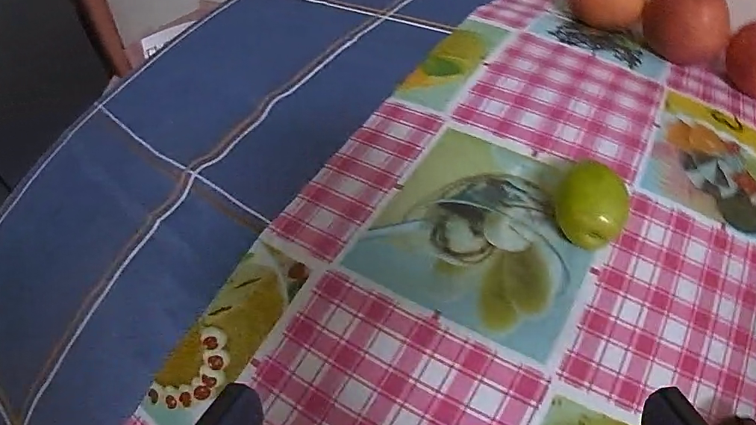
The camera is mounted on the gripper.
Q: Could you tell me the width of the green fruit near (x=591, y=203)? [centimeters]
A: around 3.9 centimeters
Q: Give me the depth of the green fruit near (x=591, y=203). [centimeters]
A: around 21.4 centimeters
